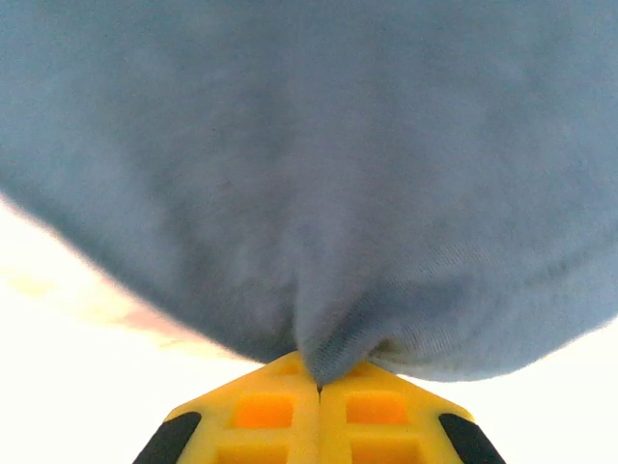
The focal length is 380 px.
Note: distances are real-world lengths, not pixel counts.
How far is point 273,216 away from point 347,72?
35mm

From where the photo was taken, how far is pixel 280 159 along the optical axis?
0.084 meters

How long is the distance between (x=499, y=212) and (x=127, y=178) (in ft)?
0.275

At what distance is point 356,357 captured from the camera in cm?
7.9

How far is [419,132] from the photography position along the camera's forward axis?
0.081 m

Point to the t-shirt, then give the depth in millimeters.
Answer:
(309, 193), 85 millimeters

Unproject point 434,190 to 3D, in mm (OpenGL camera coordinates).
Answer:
(27, 9, -84)

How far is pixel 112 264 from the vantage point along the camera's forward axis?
90 mm

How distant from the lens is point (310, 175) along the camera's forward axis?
0.277 ft

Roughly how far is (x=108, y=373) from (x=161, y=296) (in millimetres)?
35

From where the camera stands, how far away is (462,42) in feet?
0.252

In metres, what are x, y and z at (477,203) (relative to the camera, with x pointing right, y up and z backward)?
(0.037, 0.007, -0.085)

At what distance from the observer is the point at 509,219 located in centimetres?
8.5

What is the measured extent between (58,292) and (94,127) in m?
0.044

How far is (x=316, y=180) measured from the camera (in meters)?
0.085
